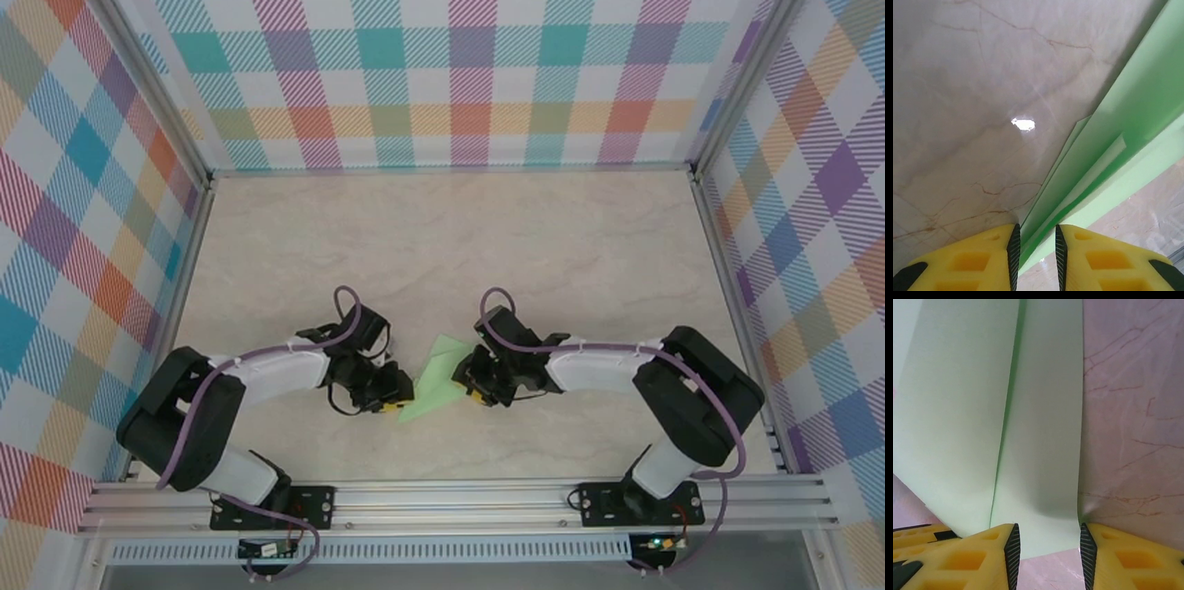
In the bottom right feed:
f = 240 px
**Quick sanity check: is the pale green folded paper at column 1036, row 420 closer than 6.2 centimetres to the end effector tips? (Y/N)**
Y.

